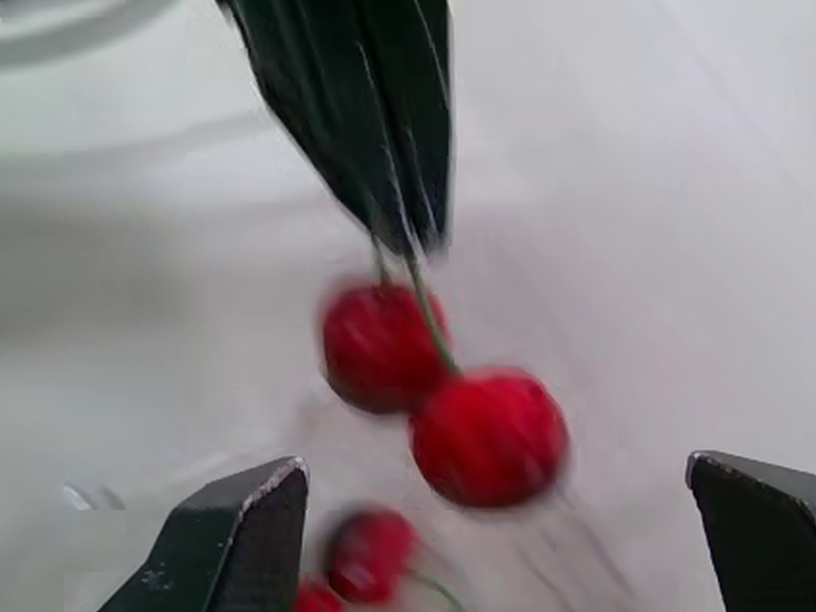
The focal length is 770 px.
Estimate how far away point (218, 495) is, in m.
0.083
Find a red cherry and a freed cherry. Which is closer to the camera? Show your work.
Red cherry: at (491, 437), depth ≈ 12.4 cm
Freed cherry: at (370, 551), depth ≈ 23.4 cm
Comparison: 12.4 < 23.4
Closer to the camera: red cherry
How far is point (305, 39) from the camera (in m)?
0.108
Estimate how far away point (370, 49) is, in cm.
10.8
